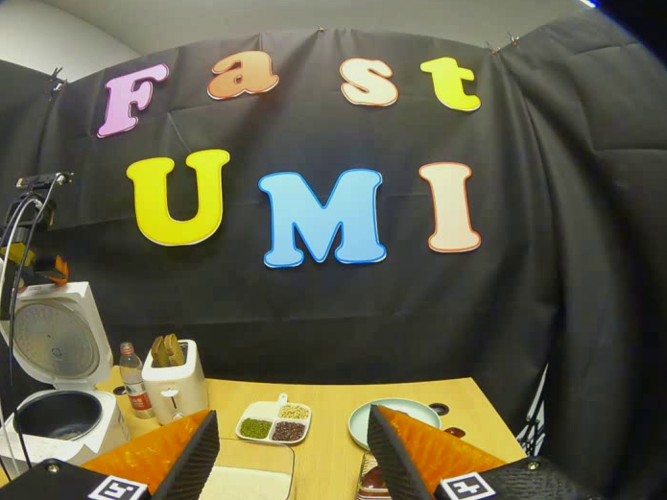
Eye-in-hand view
How much is the distance from the spot at pixel (413, 182) to the spot at pixel (221, 188) (centimeters)?
Answer: Just about 55 cm.
please estimate depth for the spot at pixel (221, 188)
Use centimeters.
Answer: Estimated at 82 cm.
Which is farther out, the spot at pixel (163, 392) or the spot at pixel (465, 152)?
Answer: The spot at pixel (465, 152), by depth.
What's the camera depth reading for the spot at pixel (413, 182) (centimeters)?
Answer: It's roughly 87 cm from the lens.
Determine the distance from the spot at pixel (159, 301) to the spot at pixel (163, 392). Use centimeters.
Answer: Looks like 40 cm.
how far is it the spot at pixel (254, 126) to the spot at pixel (465, 152)
Use centimeters.
Answer: I get 65 cm.
